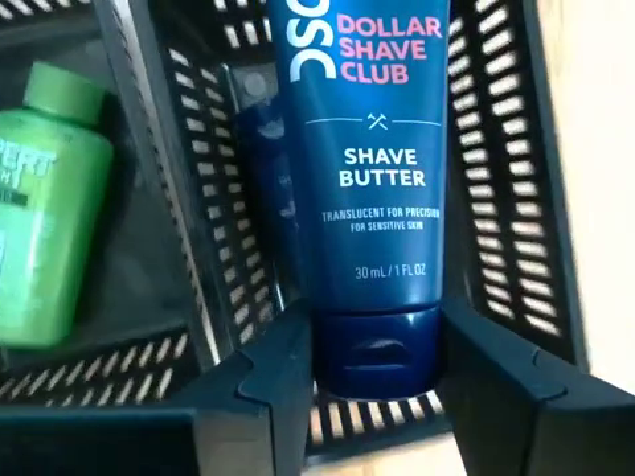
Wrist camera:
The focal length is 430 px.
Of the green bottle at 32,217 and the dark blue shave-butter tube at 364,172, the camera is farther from the green bottle.
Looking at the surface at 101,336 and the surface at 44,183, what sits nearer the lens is the surface at 44,183.
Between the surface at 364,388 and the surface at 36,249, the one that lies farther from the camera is the surface at 36,249.
